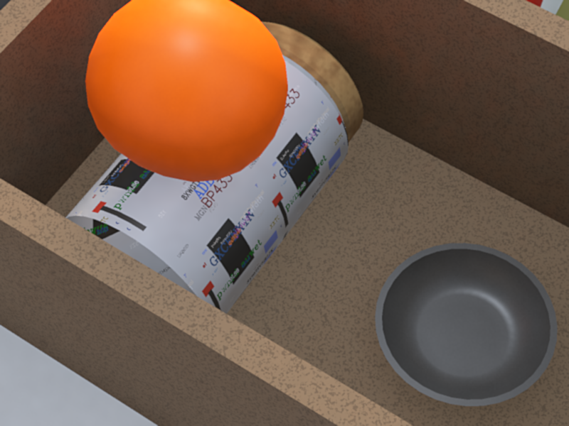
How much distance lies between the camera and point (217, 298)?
0.544 metres

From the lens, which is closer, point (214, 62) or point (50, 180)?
point (214, 62)

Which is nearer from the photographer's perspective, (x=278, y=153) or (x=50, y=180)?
(x=278, y=153)

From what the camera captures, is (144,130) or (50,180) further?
(50,180)

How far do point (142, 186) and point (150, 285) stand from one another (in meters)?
0.077

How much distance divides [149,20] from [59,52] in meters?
0.094

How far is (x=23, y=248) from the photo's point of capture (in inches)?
19.53

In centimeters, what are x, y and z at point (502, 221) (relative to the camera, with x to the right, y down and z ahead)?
(10.3, 0.4, 62.3)

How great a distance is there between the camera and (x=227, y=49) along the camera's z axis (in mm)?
483

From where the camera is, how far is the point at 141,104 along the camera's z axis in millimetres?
482

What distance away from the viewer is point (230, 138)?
1.607 ft

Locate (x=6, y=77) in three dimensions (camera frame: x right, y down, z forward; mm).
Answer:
(-114, -56, 540)

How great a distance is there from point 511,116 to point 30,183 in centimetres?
21.9

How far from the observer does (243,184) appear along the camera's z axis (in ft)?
1.799

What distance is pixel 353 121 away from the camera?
597mm

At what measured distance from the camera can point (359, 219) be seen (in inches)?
24.53

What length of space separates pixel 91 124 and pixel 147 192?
0.102m

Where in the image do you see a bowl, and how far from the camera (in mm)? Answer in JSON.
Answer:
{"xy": [466, 324], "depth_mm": 590}
